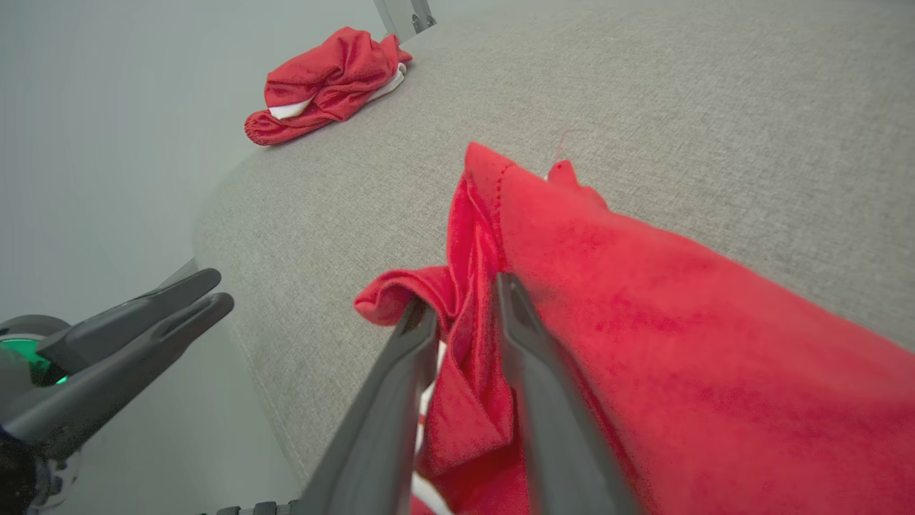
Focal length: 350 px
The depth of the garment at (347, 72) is 33.1 centimetres.
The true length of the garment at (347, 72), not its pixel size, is 19.2 centimetres.
